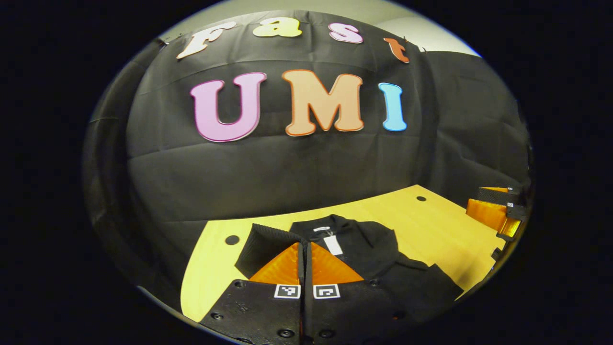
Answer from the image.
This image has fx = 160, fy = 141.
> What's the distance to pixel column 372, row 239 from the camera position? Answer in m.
0.370 m
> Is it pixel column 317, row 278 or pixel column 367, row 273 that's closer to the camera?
pixel column 317, row 278
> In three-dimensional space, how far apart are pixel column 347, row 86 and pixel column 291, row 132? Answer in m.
0.307 m
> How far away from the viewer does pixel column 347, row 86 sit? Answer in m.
0.483 m
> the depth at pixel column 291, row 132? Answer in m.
0.506 m
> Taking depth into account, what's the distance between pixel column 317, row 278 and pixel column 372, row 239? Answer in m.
0.371 m
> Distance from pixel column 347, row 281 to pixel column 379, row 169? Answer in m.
0.667 m
